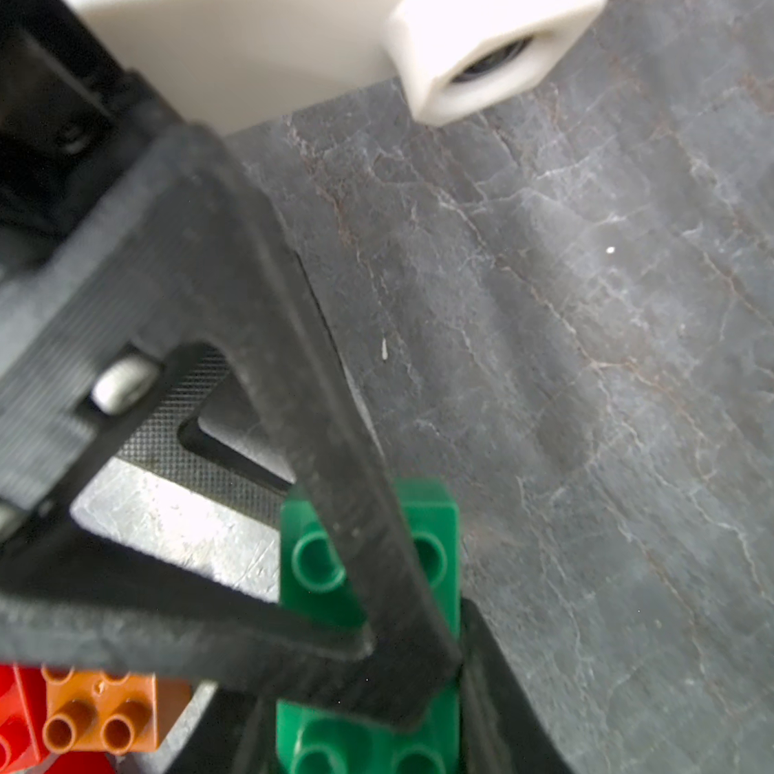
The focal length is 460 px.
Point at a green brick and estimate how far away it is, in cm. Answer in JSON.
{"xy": [326, 745], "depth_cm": 7.5}
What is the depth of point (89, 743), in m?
0.124
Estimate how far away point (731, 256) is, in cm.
13.4
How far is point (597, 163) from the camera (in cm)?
13.9
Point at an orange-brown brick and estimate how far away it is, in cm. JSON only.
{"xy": [115, 713], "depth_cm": 12.3}
